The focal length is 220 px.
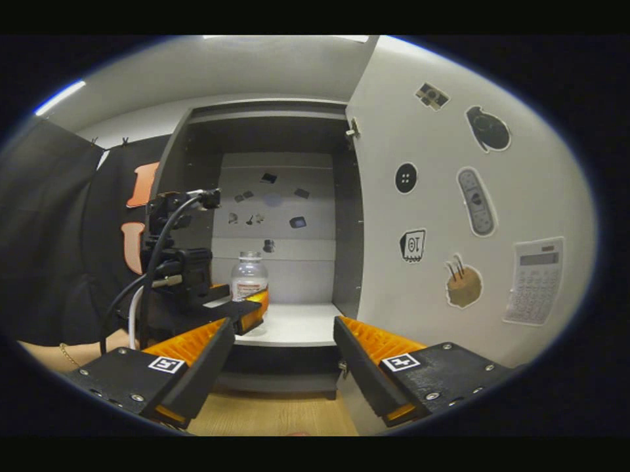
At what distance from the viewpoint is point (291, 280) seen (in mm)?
628

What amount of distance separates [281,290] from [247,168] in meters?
0.477

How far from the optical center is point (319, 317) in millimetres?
488

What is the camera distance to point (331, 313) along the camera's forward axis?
523mm

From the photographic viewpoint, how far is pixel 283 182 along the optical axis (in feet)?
2.206

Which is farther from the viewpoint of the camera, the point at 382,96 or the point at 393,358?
the point at 382,96

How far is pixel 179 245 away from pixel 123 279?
764 mm

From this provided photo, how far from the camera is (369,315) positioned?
283mm

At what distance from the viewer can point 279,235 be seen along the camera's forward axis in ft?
2.110

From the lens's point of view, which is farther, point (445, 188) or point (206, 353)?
point (445, 188)

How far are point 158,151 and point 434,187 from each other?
125.5 cm

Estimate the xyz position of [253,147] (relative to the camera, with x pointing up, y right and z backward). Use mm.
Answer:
(335, -192, -617)

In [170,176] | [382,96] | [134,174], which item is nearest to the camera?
[382,96]

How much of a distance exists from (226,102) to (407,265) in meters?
0.560

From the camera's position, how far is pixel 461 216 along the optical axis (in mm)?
139

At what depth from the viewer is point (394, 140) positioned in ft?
0.775

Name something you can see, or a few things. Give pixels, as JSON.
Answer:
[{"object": "wooden table", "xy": [267, 413]}]

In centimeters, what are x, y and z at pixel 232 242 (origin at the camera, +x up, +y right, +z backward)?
(-2.2, -25.8, -62.0)
